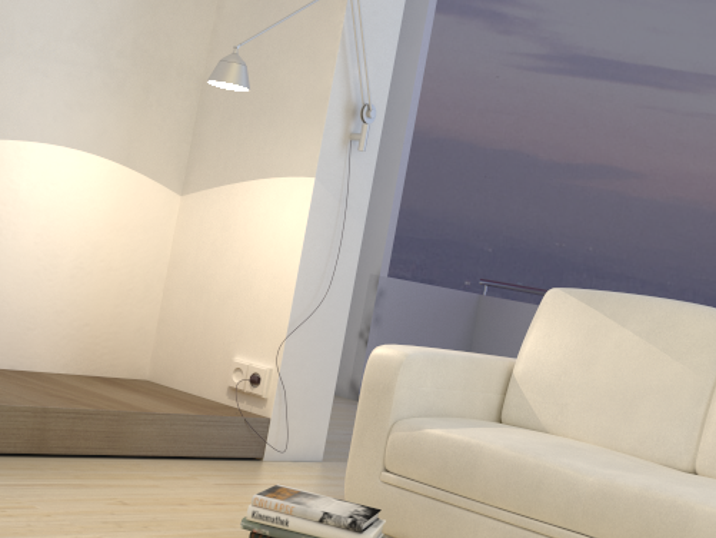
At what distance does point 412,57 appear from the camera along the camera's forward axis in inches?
309

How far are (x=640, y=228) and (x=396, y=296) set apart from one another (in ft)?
13.1

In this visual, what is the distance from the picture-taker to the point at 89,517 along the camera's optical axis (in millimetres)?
3316

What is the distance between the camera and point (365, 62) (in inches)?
190

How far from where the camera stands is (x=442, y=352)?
3968 millimetres

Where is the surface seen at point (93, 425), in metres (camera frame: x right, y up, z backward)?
(-0.87, -0.52, -4.13)

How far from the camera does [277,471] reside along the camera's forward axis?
466 centimetres

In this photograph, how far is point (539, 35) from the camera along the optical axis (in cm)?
1125

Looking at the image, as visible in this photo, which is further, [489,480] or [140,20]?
[140,20]

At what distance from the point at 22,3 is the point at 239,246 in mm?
1273

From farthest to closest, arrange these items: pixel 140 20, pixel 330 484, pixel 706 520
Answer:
1. pixel 140 20
2. pixel 330 484
3. pixel 706 520

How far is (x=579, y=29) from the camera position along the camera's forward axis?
36.9ft

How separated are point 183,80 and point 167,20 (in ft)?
0.86

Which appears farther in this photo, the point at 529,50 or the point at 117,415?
the point at 529,50

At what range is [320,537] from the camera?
319 centimetres

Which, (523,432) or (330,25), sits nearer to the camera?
(523,432)

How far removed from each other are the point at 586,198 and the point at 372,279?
13.0 feet

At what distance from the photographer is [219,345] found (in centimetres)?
502

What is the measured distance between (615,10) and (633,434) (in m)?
7.98

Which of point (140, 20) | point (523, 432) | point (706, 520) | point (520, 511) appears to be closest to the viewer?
point (706, 520)

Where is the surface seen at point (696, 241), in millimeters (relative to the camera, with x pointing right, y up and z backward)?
(2881, 250, -11292)

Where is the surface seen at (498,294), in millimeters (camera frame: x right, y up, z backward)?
(1200, -210, -11239)

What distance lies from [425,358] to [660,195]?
7.83 m
